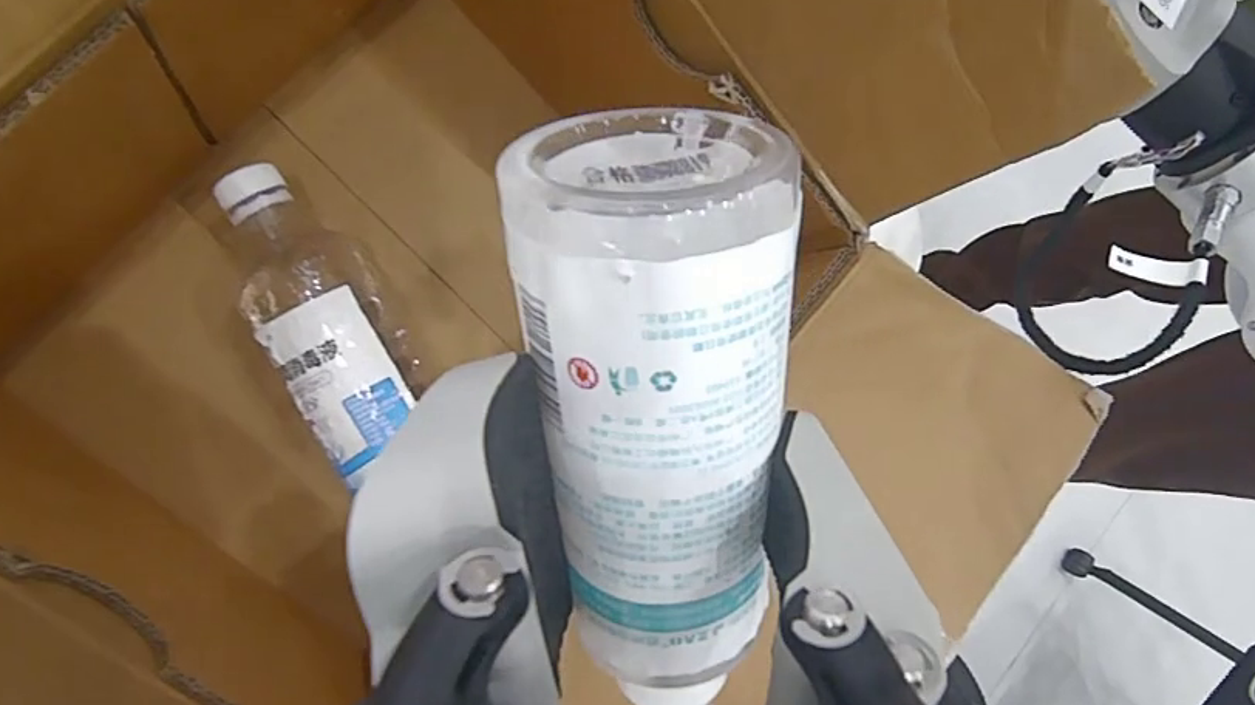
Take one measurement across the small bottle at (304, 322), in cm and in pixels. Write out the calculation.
Physical span ≈ 5.8 cm
Endpoints: (263, 347), (379, 279)
Apparent span = √((379 − 263)² + (347 − 279)²) = 134 px
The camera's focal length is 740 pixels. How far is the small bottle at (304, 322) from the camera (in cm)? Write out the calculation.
Depth = focal length × physical span / apparent span = 740 × 5.8 / 134 = 32.0 cm
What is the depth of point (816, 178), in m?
0.311
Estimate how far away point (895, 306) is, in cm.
31.3
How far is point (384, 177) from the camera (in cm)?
38.3
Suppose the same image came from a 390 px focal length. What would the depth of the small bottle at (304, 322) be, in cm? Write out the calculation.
Depth = focal length × physical span / apparent span = 390 × 5.8 / 134 = 16.9 cm
